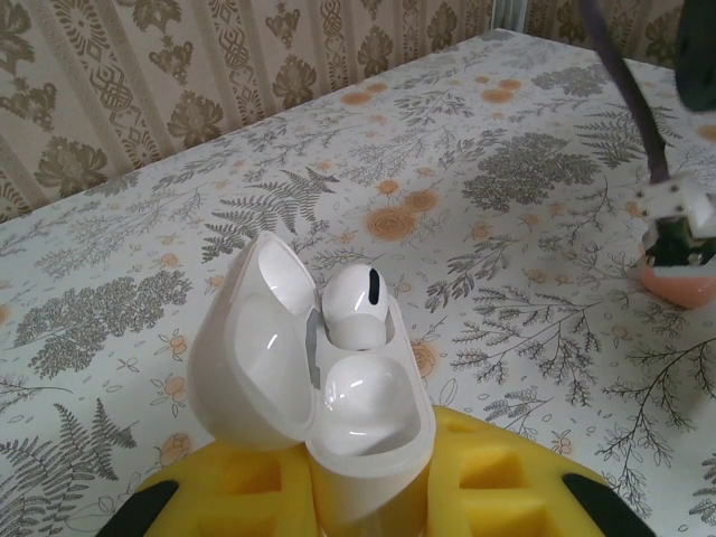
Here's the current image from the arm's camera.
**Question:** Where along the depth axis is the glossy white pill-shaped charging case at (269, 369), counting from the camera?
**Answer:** It's about 6.6 cm away.

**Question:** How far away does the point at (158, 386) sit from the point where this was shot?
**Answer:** Its depth is about 28.5 cm.

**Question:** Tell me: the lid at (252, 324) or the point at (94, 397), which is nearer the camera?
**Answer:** The lid at (252, 324), by the look of it.

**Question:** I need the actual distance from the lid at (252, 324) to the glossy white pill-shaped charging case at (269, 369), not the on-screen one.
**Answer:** 0.9 cm or so.

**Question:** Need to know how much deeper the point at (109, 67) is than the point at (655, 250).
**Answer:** Looks like 22.4 cm.

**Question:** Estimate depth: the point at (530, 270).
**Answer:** I'd say 33.4 cm.

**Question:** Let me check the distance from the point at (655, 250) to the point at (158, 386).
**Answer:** It comes to 29.9 cm.

